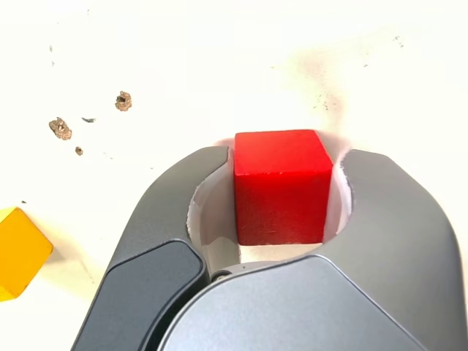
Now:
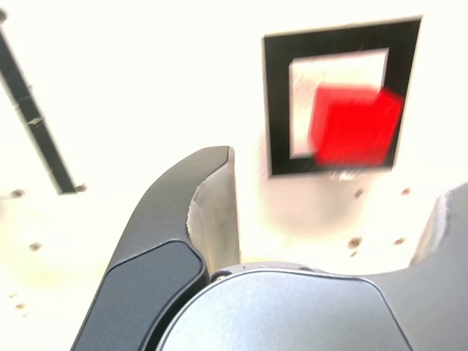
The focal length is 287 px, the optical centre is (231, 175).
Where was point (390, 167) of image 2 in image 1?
out of view
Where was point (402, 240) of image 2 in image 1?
[125, 91]
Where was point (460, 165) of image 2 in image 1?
out of view
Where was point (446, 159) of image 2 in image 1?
out of view
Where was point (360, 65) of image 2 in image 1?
out of view
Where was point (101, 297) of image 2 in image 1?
on the gripper
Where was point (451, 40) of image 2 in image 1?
out of view
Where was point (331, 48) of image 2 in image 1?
out of view
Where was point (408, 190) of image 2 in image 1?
out of view
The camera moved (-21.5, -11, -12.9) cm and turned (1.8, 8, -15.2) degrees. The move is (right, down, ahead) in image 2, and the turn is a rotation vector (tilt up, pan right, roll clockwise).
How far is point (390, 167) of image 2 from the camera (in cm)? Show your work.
In image 1: out of view, so can't triangulate
Depth by eye ≈ 22.4 cm
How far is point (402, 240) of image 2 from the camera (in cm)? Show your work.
In image 1: (125, 91)
Lens distortion: small
With the camera's turn undone = (125, 91) rotated by (-1.8, -8, 15.2) degrees = (105, 65)
Shift in x = 105 − 402 = -297 px
Pixels from centre = 105 − 231 = -126 px
Depth = (focal length × move right − pixels from centre × move ahead) ÷ shift = (287 × (-21.5) − (-126) × (-12.9)) ÷ (-297) = (-6170.5 − 1625.4) ÷ (-297) = -7795.9 ÷ (-297) = 26.2 cm
